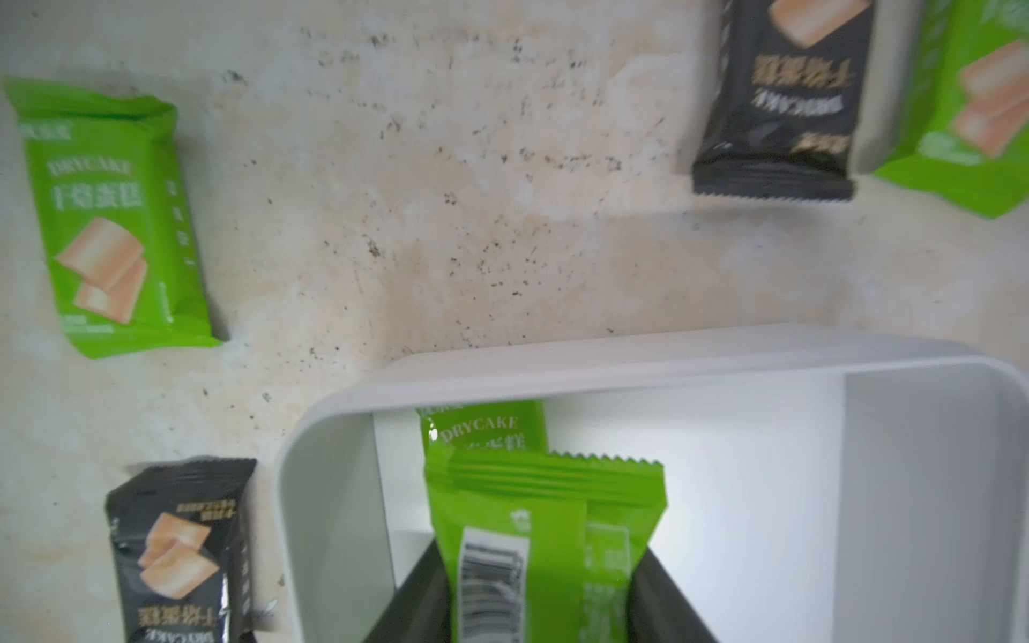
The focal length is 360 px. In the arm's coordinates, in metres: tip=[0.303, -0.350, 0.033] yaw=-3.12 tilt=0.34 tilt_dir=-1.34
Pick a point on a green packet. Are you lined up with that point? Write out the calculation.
Green packet: at (544, 523)
Spot straight below the gripper: (520, 533)
Error right in the image ≈ 0.006 m
Error up in the image ≈ 0.019 m
Image right, in the arm's axes = (cos(yaw), sin(yaw)) = (cos(-3.12), sin(-3.12)) = (-1.000, -0.022)
Image up, in the arm's axes = (-sin(yaw), cos(yaw)) = (0.022, -1.000)
Move = error right × image right + error up × image up = 0.006 × (-1.000, -0.022) + 0.019 × (0.022, -1.000) = (-0.006, -0.019) m
Goal = tip + move = (0.303, -0.350) + (-0.006, -0.019) = (0.297, -0.369) m
Length of the move = √((-0.006)² + (-0.019)²) = 0.01992 m
Lined up (within 0.02 m)? 0.01992 < 0.02, so yes
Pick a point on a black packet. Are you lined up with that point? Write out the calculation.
Black packet: at (795, 45)
Spot straight below the gripper: (520, 533)
Error right in the image ≈ 0.072 m
Error up in the image ≈ 0.118 m
Image right, in the arm's axes = (cos(yaw), sin(yaw)) = (cos(-3.12), sin(-3.12)) = (-1.000, -0.022)
Image up, in the arm's axes = (-sin(yaw), cos(yaw)) = (0.022, -1.000)
Move = error right × image right + error up × image up = 0.072 × (-1.000, -0.022) + 0.118 × (0.022, -1.000) = (-0.069, -0.120) m
Goal = tip + move = (0.303, -0.350) + (-0.069, -0.120) = (0.234, -0.470) m
Length of the move = √((-0.069)² + (-0.120)²) = 0.138 m
Lined up (within 0.02 m)? 0.138 ≥ 0.02, so no
